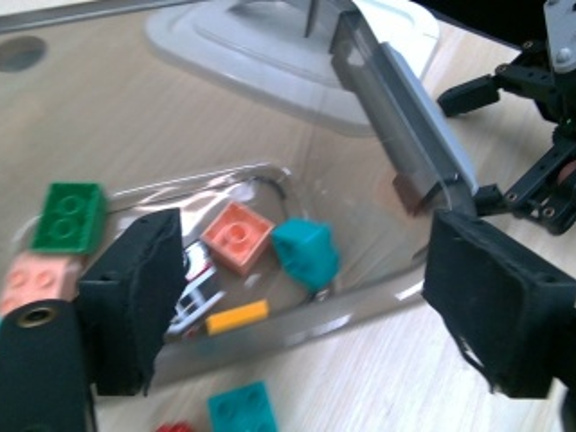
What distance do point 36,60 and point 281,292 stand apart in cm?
18.1

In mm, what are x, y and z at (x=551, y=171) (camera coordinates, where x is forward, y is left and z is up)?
(231, -152, 26)

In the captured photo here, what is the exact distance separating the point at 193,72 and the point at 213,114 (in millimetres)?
40

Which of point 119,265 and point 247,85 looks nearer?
point 119,265

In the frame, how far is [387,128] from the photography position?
167mm

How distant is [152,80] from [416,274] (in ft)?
0.589

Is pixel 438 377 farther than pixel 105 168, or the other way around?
pixel 105 168

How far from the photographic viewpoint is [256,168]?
0.951 ft

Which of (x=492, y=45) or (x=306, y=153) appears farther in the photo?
(x=492, y=45)

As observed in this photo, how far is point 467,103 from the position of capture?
0.310 metres

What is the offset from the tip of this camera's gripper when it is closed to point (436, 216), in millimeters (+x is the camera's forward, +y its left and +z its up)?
(-16, -32, 7)

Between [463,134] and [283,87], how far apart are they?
163mm

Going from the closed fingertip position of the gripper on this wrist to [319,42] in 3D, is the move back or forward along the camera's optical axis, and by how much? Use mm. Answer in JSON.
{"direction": "forward", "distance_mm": 85}

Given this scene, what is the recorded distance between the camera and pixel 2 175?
227 mm

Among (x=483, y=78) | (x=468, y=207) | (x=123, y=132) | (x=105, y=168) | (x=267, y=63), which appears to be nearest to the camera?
(x=468, y=207)

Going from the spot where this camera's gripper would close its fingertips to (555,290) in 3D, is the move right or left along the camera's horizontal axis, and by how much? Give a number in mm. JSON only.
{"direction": "right", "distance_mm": 42}

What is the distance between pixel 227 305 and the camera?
0.235m

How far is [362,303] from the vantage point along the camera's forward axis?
11.8 centimetres

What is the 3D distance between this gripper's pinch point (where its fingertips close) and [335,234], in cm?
15.8

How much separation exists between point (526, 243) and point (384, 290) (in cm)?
20.6

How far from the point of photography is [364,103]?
0.183 m

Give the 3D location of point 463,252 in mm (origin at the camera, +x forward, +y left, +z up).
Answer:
(88, -39, -8)

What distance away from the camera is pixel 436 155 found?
14.6 centimetres

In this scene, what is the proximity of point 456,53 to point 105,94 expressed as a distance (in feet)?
1.005

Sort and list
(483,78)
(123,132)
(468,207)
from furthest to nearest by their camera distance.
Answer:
(483,78) > (123,132) > (468,207)

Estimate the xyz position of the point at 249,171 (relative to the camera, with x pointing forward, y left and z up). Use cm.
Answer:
(28.8, 2.9, 3.3)

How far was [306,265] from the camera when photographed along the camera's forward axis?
233mm
